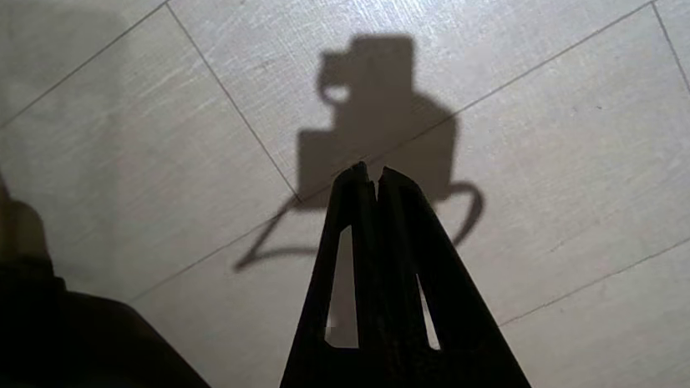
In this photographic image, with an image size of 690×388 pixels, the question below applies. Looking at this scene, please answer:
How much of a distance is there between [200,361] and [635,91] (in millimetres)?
466

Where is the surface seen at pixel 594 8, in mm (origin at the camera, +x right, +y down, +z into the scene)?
(186, -138, 406)

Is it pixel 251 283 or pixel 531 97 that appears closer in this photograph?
pixel 531 97

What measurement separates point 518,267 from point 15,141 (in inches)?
18.25

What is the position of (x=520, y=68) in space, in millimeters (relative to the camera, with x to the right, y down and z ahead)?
(137, -98, 425)

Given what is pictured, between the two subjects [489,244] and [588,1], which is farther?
[489,244]

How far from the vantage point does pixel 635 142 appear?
1.440 feet

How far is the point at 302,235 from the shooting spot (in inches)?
19.26

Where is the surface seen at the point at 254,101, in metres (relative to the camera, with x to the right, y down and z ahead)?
(-0.075, -0.077, 0.449)

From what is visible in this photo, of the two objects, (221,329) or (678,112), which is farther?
(221,329)

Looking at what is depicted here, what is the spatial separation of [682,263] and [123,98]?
1.649ft

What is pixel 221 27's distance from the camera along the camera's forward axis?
0.430m

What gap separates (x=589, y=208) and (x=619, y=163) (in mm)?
43

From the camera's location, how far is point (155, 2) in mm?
427

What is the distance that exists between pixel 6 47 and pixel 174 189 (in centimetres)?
18.1

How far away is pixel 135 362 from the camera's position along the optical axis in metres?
0.550

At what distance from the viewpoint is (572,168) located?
1.474 feet

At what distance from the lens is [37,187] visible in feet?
1.606

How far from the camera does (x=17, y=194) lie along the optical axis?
49.3 cm

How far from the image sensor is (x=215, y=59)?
43.9 cm
